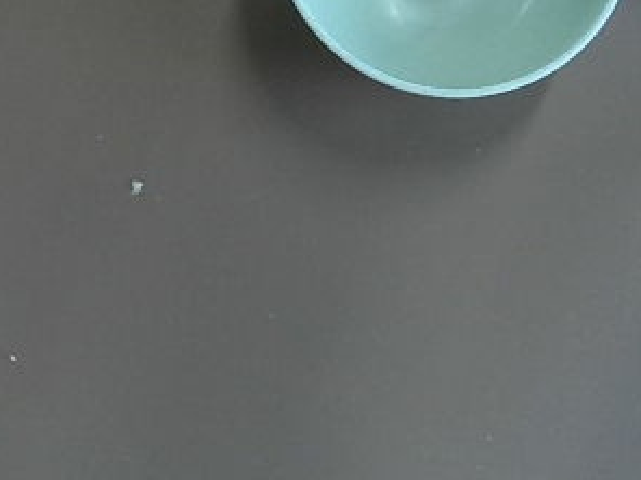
What's nearer the camera in this picture, the spot at pixel (377,254) or the spot at pixel (566,57)? Use a full sentence.
=> Comparing how far the spot at pixel (377,254) and the spot at pixel (566,57) are from the camera, the nearer is the spot at pixel (566,57).
How much distance lies between the spot at pixel (286,381) and the spot at pixel (377,254), point to point? Answer in inches. Use a full sentence.
=> The spot at pixel (286,381) and the spot at pixel (377,254) are 2.5 inches apart.
Camera-to-spot at pixel (286,381) range? Answer in inches. Use a full sentence.
=> As far as I can tell, the spot at pixel (286,381) is 16.1 inches from the camera.
Need depth of the spot at pixel (70,282) from the camera. Answer in inches. Use a full sentence.
=> From the lens, the spot at pixel (70,282) is about 16.2 inches away.
